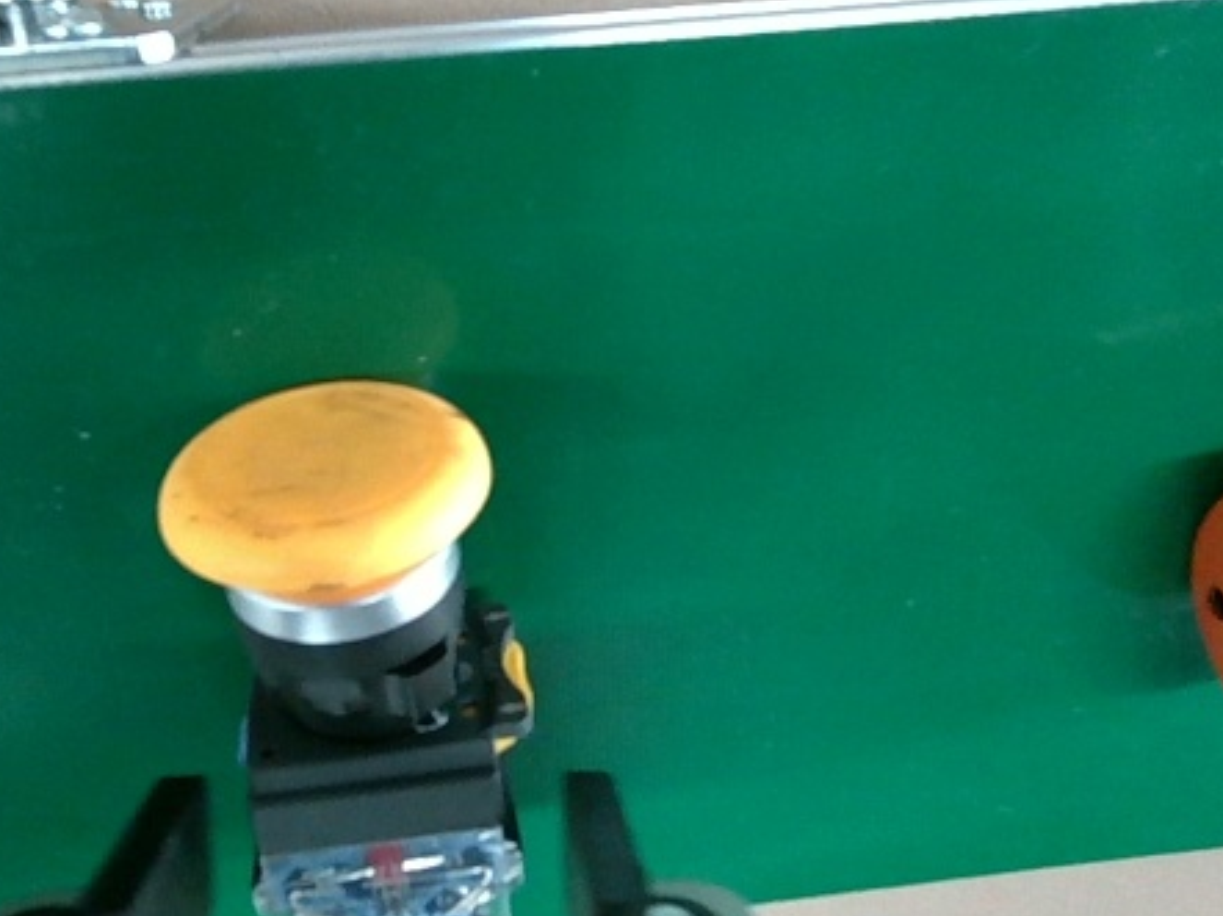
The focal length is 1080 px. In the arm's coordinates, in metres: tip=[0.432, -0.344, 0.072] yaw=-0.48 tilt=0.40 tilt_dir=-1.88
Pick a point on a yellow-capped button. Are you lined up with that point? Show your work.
Yellow-capped button: at (319, 488)
Where the gripper would land: (386, 829)
Gap right in the picture ≈ -0.005 m
Gap up in the picture ≈ 0.066 m
Picture right, in the arm's axes = (cos(yaw), sin(yaw)) = (cos(-0.48), sin(-0.48)) = (0.887, -0.462)
Picture up, in the arm's axes = (-sin(yaw), cos(yaw)) = (0.462, 0.887)
Move = gap right × picture right + gap up × picture up = -0.005 × (0.887, -0.462) + 0.066 × (0.462, 0.887) = (0.026, 0.061) m
New position = tip + move = (0.432, -0.344) + (0.026, 0.061) = (0.458, -0.283) m
Distance to move = √(0.026² + 0.061²) = 0.066 m
Lined up (within 0.02 m)? 0.066 ≥ 0.02, so no
